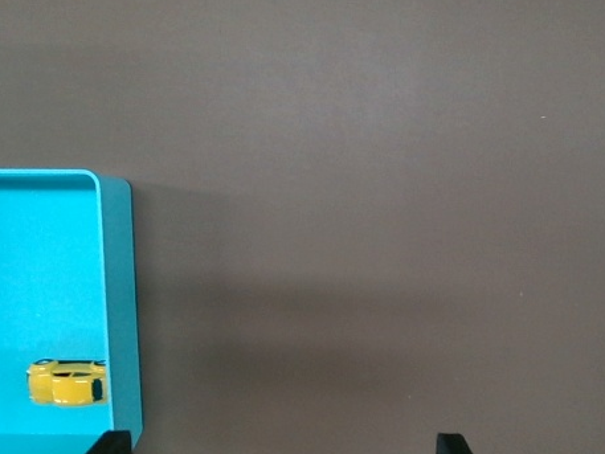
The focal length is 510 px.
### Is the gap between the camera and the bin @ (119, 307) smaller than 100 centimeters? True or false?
true

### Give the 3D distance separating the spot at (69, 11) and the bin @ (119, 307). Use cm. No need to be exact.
31 centimeters

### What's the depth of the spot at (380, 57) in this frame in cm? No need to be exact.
53 centimeters

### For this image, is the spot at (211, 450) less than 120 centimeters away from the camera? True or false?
true

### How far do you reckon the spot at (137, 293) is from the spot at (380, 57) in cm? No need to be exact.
37 centimeters

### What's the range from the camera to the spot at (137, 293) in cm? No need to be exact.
58 centimeters

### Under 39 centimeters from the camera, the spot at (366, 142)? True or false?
false

